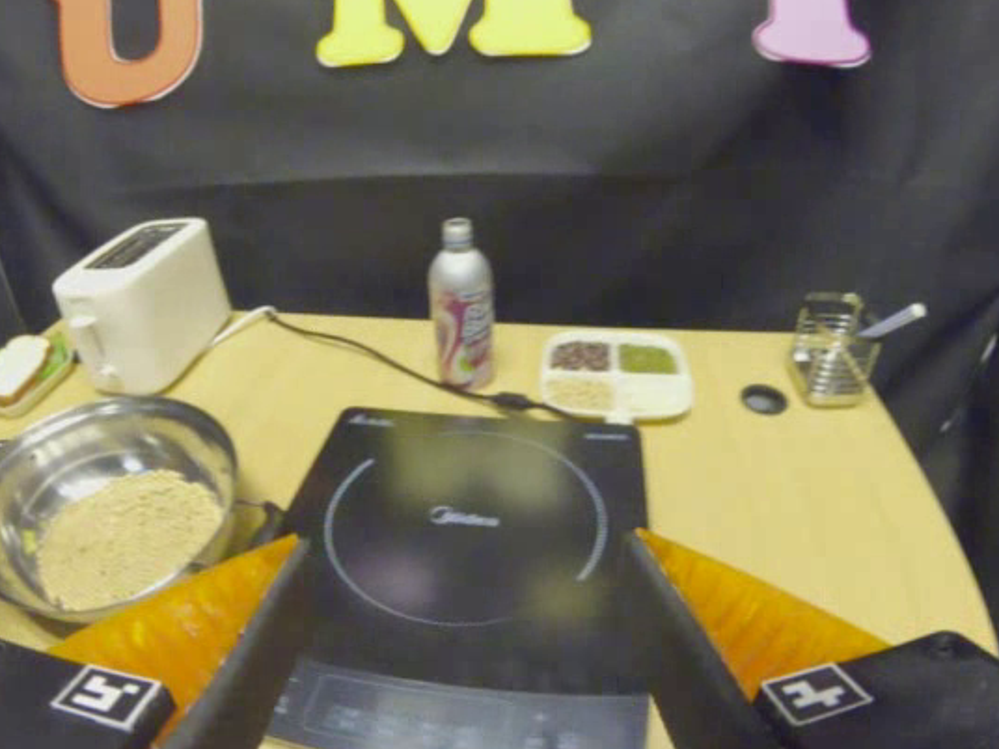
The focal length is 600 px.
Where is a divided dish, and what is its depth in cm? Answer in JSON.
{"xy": [617, 373], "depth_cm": 61.7}
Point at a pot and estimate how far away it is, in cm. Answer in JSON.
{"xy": [81, 451], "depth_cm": 45.4}
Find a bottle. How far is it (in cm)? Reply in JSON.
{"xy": [459, 304], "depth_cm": 58.0}
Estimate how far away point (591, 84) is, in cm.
67.5
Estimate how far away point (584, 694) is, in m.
0.268
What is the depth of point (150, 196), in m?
0.845
